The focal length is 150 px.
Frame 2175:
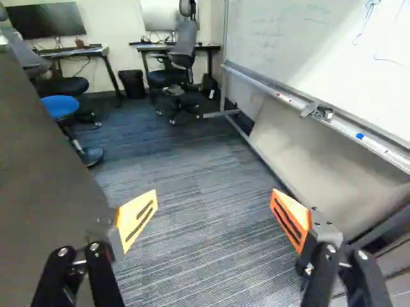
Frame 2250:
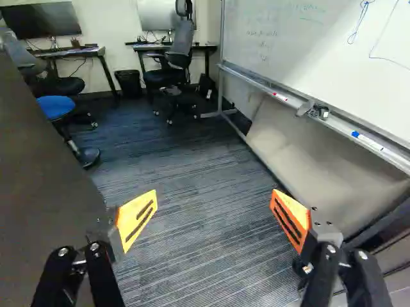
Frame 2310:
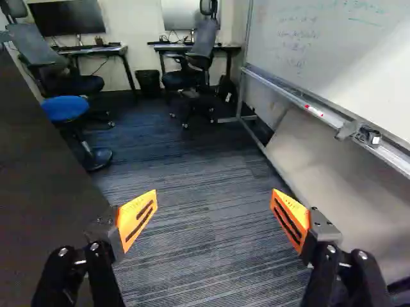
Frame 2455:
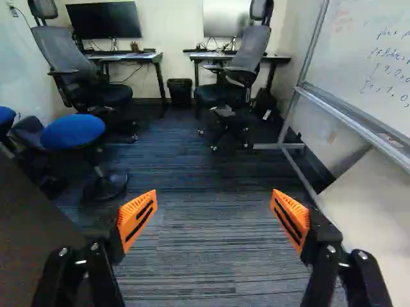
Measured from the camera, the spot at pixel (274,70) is 2.192 m away.
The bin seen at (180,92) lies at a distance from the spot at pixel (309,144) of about 1.855 m.
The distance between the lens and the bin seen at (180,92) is 2.293 m.
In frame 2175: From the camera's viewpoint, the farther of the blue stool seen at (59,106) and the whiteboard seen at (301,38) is the blue stool.
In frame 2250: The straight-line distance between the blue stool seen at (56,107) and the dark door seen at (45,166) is 0.756 m.
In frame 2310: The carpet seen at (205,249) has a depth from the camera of 0.900 m.
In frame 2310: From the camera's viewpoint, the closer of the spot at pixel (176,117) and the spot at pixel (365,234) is the spot at pixel (365,234).
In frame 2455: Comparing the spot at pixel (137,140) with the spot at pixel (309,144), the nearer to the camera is the spot at pixel (309,144).
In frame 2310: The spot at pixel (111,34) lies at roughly 2.168 m from the camera.
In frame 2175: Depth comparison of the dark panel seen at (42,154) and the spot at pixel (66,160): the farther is the spot at pixel (66,160).
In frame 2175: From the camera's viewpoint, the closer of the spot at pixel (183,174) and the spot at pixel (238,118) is the spot at pixel (183,174).
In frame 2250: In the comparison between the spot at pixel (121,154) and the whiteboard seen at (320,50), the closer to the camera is the whiteboard seen at (320,50).
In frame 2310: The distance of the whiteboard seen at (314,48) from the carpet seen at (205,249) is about 1.247 m.
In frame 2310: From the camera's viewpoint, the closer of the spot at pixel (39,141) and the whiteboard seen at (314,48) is the spot at pixel (39,141).
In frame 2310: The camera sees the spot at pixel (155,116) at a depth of 2.124 m.
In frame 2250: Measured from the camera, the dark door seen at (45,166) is 0.585 m away.
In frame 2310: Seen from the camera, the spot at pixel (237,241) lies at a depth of 0.935 m.
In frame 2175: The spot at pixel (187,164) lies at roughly 1.437 m from the camera.
